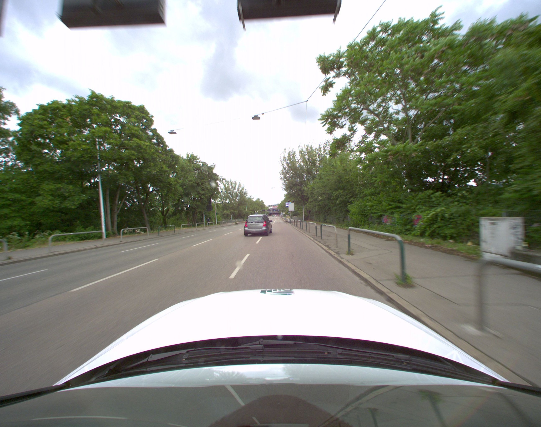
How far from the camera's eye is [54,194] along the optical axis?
15.5 m

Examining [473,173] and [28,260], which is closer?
[28,260]

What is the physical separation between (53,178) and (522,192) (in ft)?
90.0

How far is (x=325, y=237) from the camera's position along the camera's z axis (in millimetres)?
12234

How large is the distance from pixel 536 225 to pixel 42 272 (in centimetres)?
1409

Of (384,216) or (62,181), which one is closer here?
(384,216)

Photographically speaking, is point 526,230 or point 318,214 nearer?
point 526,230

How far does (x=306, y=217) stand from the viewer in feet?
168

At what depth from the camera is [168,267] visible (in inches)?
239

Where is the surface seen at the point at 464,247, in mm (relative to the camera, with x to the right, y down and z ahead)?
(6492, 1194, 6908)

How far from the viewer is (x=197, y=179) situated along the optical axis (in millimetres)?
34795

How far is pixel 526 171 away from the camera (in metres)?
5.65

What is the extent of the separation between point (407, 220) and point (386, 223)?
223 centimetres

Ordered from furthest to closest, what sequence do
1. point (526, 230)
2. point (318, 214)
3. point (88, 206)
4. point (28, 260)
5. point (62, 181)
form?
point (318, 214) > point (88, 206) > point (62, 181) > point (28, 260) > point (526, 230)

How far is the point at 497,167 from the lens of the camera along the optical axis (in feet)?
24.6

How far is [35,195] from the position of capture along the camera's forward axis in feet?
53.2

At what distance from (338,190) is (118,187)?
2166cm

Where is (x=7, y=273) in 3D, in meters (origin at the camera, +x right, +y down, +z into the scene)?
(-8.36, 1.88, 6.35)

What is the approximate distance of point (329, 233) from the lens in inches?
570

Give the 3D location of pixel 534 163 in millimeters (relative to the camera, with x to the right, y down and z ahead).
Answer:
(7054, -1315, 5492)

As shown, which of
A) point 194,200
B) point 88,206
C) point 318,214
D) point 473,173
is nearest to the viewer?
point 473,173

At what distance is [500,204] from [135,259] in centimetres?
1326

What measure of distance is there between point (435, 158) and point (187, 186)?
3119 centimetres
